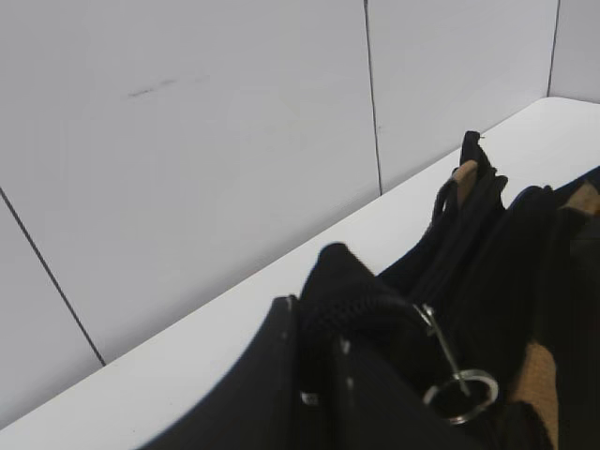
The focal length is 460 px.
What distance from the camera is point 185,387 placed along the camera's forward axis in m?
0.411

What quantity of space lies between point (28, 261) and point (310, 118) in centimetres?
31.0

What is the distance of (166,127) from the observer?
0.422 m

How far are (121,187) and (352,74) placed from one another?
288 mm

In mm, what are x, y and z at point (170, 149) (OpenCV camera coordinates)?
(-121, -56, 431)

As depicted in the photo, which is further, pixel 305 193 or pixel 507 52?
pixel 507 52

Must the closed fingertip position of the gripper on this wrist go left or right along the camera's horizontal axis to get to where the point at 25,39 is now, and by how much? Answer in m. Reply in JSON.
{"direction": "left", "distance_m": 0.199}

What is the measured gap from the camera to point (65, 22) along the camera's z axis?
1.131 feet

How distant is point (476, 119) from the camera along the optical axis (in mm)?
727

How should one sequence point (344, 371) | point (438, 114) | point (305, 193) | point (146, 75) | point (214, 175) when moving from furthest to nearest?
point (438, 114) → point (305, 193) → point (214, 175) → point (146, 75) → point (344, 371)

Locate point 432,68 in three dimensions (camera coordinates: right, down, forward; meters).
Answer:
(0.178, -0.189, 0.622)

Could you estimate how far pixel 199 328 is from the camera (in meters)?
0.470

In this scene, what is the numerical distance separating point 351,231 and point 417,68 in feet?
0.761

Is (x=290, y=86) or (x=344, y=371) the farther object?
(x=290, y=86)

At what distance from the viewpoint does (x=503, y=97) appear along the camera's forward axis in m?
0.752

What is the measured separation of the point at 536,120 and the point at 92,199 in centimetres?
66.9

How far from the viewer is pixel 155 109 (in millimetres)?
409

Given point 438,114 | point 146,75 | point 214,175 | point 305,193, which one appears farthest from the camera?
point 438,114

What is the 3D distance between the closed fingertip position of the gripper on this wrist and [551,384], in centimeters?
11.2

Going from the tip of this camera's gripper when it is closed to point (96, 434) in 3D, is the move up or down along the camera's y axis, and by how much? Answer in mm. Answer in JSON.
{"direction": "down", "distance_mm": 155}

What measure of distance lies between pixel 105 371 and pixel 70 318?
0.063 metres

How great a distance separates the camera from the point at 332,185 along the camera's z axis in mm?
582

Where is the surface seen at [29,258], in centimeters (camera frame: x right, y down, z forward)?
(-22.5, 4.0, 38.7)

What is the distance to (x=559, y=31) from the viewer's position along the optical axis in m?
0.767

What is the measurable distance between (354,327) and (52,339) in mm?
413

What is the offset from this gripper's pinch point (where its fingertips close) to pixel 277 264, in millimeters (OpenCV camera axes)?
(-28, 32, 414)

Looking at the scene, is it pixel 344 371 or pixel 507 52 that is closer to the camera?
pixel 344 371
